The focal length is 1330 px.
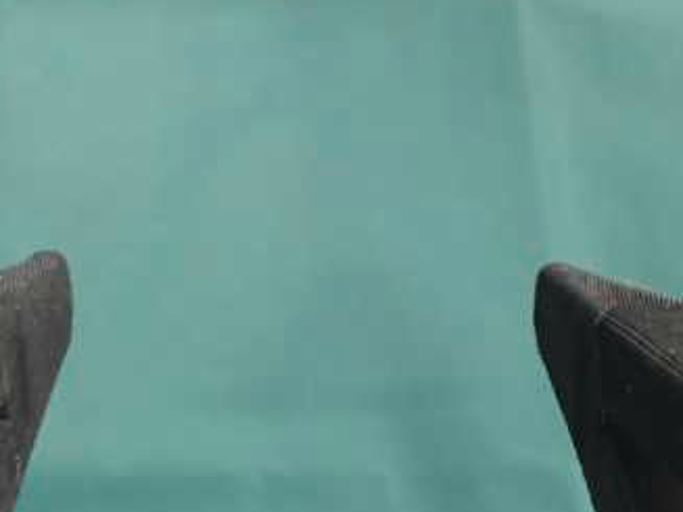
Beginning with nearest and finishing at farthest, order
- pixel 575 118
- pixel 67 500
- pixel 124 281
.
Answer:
pixel 67 500, pixel 124 281, pixel 575 118

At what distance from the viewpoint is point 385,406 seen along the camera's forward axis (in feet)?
1.557

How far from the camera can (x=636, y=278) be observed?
1.680ft

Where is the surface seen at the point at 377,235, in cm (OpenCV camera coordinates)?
(1.4, -0.8, 52.1)

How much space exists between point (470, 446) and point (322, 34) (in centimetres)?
21.2

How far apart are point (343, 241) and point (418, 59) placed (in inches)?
4.19

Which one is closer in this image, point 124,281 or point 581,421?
point 581,421

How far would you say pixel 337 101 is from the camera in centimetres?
56.4

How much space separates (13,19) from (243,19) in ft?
0.339

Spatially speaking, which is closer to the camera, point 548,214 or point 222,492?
point 222,492

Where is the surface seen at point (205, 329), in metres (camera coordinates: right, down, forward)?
(-0.050, 0.027, 0.493)

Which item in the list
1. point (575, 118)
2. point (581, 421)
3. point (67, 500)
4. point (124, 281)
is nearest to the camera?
point (581, 421)

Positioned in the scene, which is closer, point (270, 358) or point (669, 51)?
point (270, 358)

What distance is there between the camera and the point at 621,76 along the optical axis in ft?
1.900

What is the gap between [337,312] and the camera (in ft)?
1.634

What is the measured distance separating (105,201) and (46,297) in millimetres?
381

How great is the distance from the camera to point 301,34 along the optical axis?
589 mm

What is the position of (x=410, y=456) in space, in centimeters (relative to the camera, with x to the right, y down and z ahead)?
(2.4, 6.9, 46.2)

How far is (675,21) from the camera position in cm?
60.1

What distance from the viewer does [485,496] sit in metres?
0.453

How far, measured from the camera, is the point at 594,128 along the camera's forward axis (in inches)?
22.03

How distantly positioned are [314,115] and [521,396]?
155mm

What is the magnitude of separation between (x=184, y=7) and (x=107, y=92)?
2.42 inches
